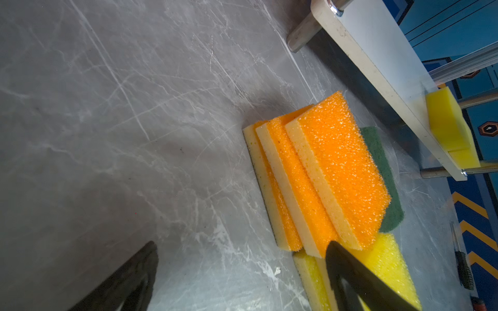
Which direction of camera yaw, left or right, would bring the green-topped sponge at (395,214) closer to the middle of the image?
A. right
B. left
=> A. right
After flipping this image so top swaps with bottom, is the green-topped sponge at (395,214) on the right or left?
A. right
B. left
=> A. right
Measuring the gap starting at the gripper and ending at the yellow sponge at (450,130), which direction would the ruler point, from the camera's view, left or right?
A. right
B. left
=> A. right
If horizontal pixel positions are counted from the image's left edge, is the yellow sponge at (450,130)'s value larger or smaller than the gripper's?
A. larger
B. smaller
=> A. larger
